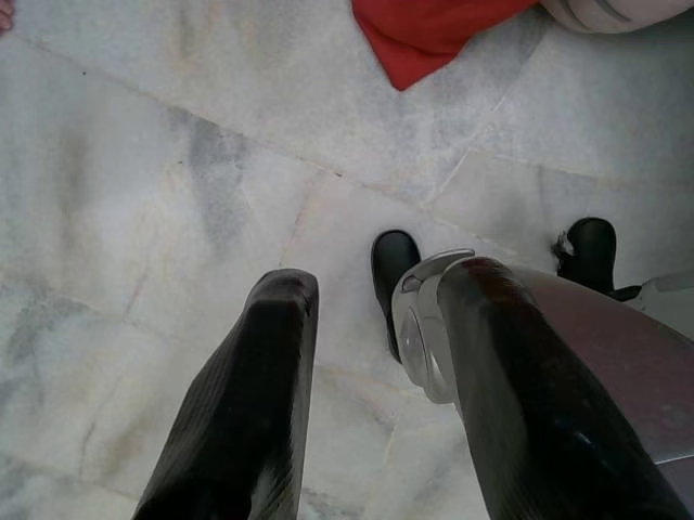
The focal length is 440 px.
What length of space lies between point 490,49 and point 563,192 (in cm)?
22.0

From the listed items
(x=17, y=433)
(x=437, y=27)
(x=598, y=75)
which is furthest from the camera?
(x=17, y=433)

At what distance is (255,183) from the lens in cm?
61.7

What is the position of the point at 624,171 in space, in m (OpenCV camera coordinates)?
(0.381, -0.124, 0.604)

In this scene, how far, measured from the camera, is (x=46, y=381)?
2.197 ft

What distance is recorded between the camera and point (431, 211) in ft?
2.023

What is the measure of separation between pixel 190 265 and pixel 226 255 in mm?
56

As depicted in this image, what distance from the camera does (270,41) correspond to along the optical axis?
59.0cm

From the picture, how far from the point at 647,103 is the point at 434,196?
315 millimetres

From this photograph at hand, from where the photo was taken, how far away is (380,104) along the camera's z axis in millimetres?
598

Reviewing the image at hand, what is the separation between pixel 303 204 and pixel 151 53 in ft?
0.957

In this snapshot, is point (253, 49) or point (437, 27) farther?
point (253, 49)

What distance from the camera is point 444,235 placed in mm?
621

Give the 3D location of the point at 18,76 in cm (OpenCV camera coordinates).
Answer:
(-45.9, -25.7, 60.7)

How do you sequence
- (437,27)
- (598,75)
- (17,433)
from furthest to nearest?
1. (17,433)
2. (598,75)
3. (437,27)

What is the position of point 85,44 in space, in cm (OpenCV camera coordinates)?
(-36.3, -29.7, 59.9)

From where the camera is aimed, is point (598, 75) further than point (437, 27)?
Yes

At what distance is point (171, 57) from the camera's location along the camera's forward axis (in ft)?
1.959

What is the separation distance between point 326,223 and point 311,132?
12.7 centimetres

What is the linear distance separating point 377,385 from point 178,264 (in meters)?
0.342

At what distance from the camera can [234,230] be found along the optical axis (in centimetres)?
62.7

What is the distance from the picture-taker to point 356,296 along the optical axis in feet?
2.086
